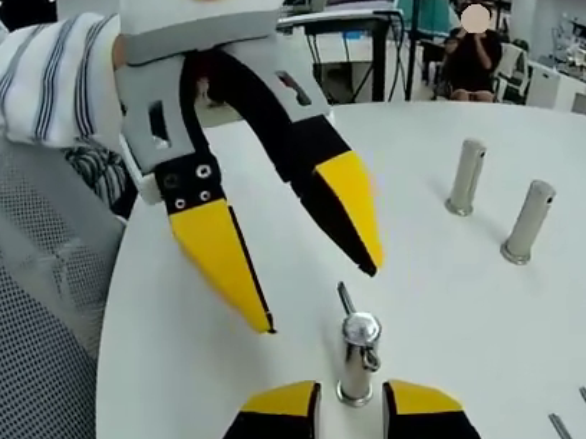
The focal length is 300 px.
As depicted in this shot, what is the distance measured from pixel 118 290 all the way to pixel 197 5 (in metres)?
0.199

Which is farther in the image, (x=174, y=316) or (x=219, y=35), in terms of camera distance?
(x=174, y=316)

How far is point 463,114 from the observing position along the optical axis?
460 millimetres

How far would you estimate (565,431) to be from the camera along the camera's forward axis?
0.260ft

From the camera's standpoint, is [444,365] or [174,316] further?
[174,316]

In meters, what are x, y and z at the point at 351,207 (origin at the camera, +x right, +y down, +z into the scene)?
(0.021, -0.005, 0.111)

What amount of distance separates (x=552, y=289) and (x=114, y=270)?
34.4 cm

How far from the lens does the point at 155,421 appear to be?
4.89 inches

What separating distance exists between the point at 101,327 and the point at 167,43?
210 mm

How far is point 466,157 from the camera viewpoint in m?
0.207

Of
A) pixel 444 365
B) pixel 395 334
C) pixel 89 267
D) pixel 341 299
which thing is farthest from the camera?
pixel 89 267

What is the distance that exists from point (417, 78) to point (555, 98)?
178.9cm

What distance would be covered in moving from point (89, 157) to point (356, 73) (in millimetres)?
1702

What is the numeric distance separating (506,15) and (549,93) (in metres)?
2.847

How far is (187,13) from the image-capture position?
0.330 ft

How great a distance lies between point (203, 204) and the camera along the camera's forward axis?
98 millimetres

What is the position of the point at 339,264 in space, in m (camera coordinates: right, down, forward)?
(0.031, 0.030, 0.203)

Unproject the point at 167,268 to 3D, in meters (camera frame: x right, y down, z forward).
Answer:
(-0.097, 0.035, 0.217)

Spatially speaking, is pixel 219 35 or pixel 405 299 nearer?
pixel 219 35

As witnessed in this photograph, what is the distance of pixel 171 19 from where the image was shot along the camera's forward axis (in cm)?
9.9

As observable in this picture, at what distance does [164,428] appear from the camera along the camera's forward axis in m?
0.121

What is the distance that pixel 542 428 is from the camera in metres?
0.087

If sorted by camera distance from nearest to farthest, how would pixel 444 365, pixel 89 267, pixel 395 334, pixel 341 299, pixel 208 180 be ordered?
pixel 208 180, pixel 444 365, pixel 395 334, pixel 341 299, pixel 89 267
